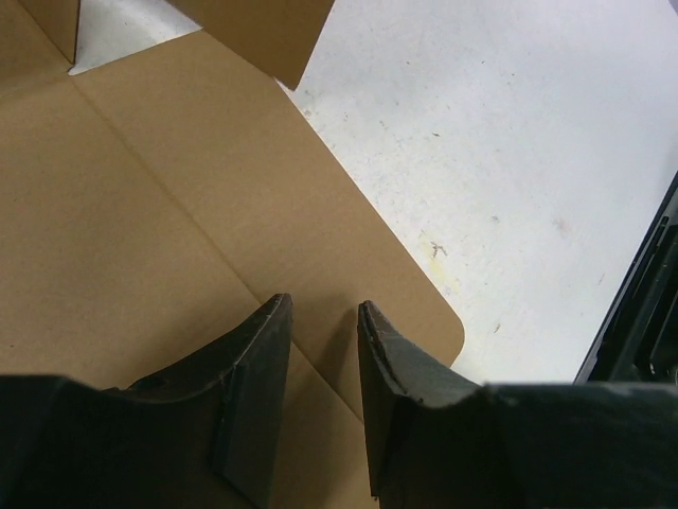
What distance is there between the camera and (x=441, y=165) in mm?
209

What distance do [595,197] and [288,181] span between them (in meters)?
0.21

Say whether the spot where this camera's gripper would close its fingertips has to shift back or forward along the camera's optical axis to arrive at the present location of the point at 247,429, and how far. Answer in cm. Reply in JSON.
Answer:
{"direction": "back", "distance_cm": 6.5}

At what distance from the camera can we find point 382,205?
187mm

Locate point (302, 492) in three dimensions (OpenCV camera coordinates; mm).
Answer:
(-12, 79, 141)

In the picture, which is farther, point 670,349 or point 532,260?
point 670,349

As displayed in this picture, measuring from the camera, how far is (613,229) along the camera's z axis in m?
0.27

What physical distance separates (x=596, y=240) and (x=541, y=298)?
0.07m

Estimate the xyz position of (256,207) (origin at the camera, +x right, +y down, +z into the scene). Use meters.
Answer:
(-0.030, -0.019, 0.157)

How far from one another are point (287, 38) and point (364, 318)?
11.2 cm

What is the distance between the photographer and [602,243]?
259mm

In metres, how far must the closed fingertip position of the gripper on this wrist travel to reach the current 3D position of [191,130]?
0.08

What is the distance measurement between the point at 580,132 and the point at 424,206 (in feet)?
0.51

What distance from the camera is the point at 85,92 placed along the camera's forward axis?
0.14m

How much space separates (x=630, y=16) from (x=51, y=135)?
44.0 cm

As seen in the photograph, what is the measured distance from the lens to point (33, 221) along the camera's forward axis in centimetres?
12.2

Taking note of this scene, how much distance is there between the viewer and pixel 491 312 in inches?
7.98

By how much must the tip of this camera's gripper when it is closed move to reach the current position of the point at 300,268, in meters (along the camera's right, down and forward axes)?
(-0.009, -0.013, 0.010)

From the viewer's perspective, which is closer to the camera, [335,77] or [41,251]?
[41,251]

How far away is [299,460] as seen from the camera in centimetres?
14.2

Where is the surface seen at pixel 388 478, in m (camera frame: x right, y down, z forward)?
(0.008, 0.034, 0.064)

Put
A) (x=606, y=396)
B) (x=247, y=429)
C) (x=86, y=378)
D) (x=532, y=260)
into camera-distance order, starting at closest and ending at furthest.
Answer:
1. (x=606, y=396)
2. (x=247, y=429)
3. (x=86, y=378)
4. (x=532, y=260)

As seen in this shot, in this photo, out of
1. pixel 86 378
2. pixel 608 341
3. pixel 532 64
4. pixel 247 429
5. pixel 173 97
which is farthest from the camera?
pixel 532 64

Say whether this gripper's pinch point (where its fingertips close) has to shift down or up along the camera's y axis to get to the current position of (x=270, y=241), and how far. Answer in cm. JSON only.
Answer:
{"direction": "up", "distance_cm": 2.4}

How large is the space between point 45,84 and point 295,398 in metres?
0.13

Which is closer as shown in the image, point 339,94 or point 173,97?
point 173,97

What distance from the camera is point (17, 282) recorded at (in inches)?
4.63
